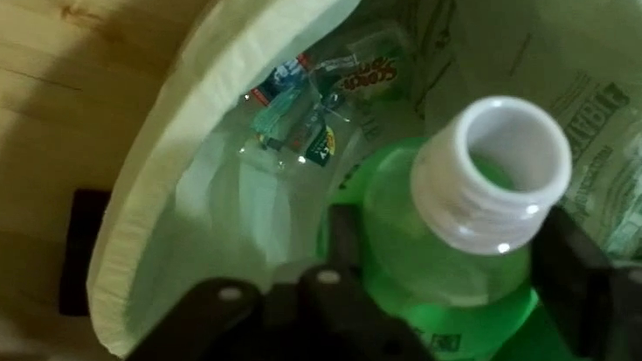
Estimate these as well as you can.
- the point at <461, 204> depth (from camera) (cm): 13.2
- measured depth of the point at <181, 155> (cm): 23.1
- the point at <100, 286>-the point at <295, 285> closer to camera: point at <295, 285>
- farther target (the point at <44, 336>, the point at <617, 90>): point at <44, 336>
- real distance the point at <100, 286> to the point at <461, 204> (cm): 17.1
- depth reading for the point at <212, 300> (cm): 11.5
